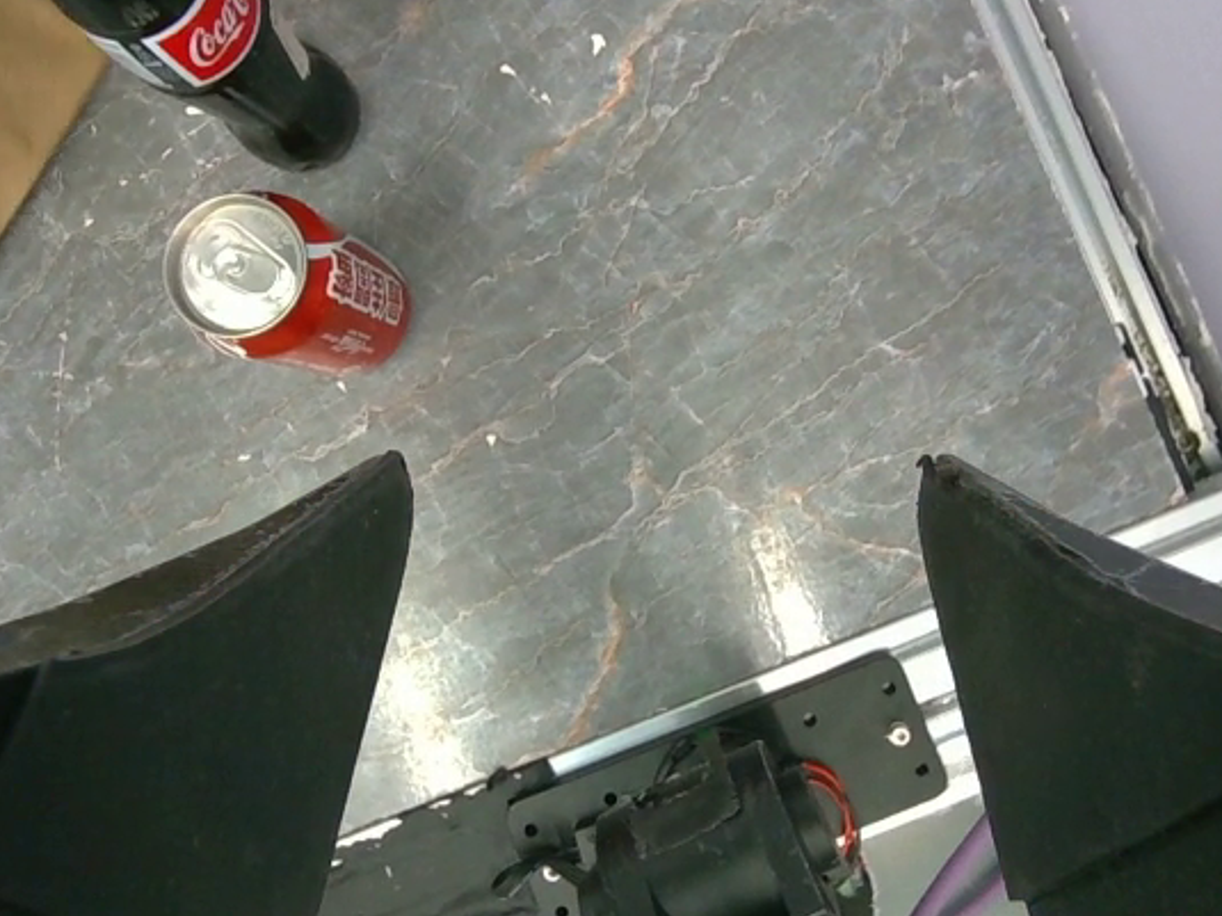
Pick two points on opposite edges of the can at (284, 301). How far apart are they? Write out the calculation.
True size: about 6.1 cm
Edge pixels: (276, 360), (300, 202)
Size in pixels = sqrt((300 - 276)^2 + (360 - 202)^2) = 160 px
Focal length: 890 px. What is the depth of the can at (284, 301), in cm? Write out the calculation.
Depth = focal length * true size / size in pixels = 890 * 6.1 / 160 = 33.9 cm
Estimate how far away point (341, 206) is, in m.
0.444
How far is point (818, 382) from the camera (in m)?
0.435
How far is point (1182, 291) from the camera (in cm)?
48.5
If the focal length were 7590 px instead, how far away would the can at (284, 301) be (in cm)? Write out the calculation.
Depth = focal length * true size / size in pixels = 7590 * 6.1 / 160 = 289.4 cm
